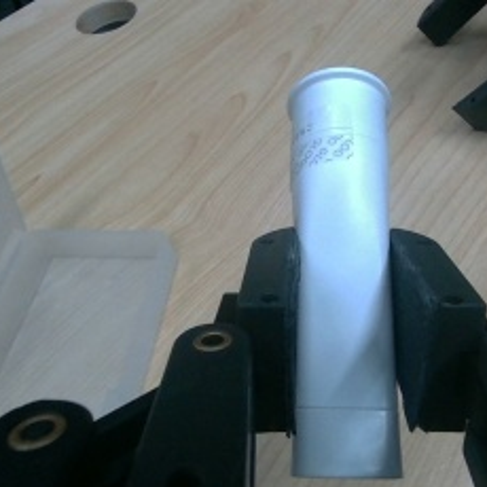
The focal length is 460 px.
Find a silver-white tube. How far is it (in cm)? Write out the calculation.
Position in the image: (337, 212)
Edges: (342, 68), (347, 477)
Span in the image = √((347 - 342)² + (477 - 68)²) = 409 px
True span ≈ 9.5 cm
Depth = focal length · true span / span in the image = 460 · 9.5 / 409 = 10.7 cm
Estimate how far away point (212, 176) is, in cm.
25.2
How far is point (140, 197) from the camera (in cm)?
25.0
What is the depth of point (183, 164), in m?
0.260
